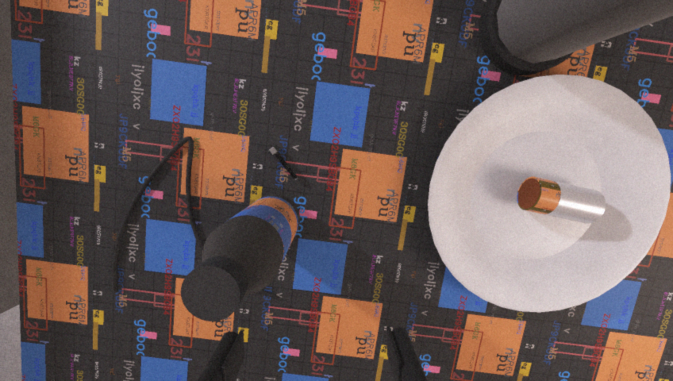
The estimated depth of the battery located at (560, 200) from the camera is 26.3 centimeters.
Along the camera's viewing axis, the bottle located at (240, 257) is 16.7 centimeters out.
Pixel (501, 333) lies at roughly 32.3 centimeters from the camera.
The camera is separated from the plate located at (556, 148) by 28.9 centimeters.
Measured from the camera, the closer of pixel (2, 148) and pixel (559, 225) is pixel (559, 225).
